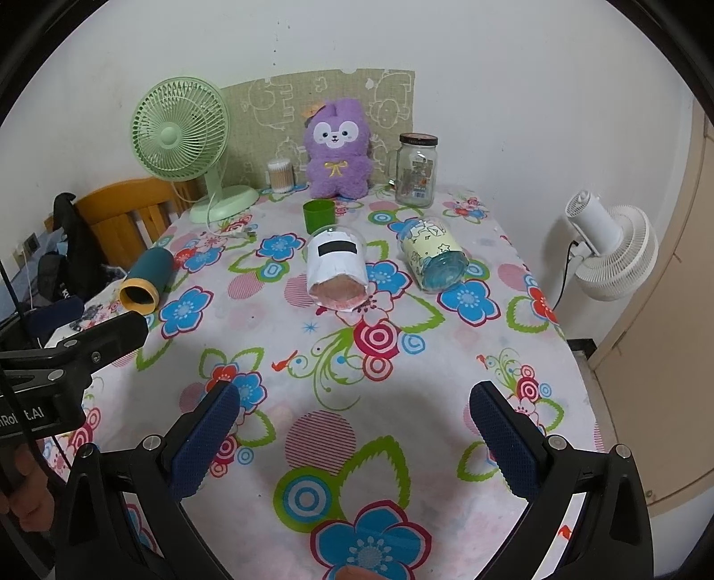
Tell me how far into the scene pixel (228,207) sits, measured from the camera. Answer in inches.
Approx. 20.1 inches

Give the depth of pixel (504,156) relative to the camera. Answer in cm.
Approx. 52.6 centimeters

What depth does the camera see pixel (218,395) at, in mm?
Approx. 92 millimeters

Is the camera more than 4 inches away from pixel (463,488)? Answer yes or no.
Yes

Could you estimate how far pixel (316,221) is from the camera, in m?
Approx. 0.411 meters

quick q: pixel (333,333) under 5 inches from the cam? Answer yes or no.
No

